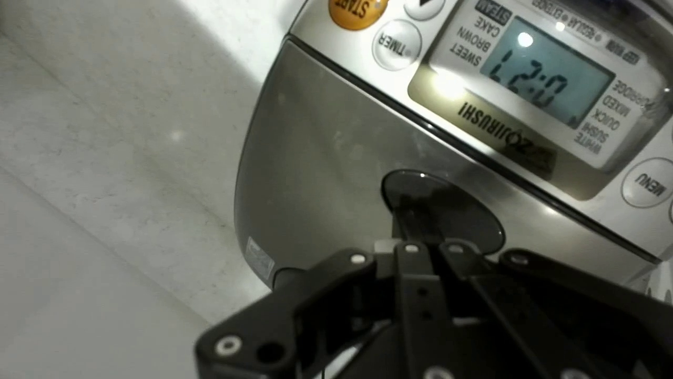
Q: distance camera the dark oval button seen at (471, 219)
A: Roughly 16.6 centimetres.
Q: how far the spot at pixel (207, 349) from the dark oval button seen at (471, 219)
A: Approximately 12.1 centimetres.
Q: dist the spot at pixel (295, 107) to the spot at pixel (572, 18)?
A: 11.4 centimetres
Q: How far back from the spot at pixel (207, 349) is the spot at pixel (295, 54) along the optical axis?
A: It's 8.8 centimetres farther away.
Q: Work out how far the spot at pixel (295, 107) is from the camera's viewpoint.
A: I'd estimate 17.9 centimetres.
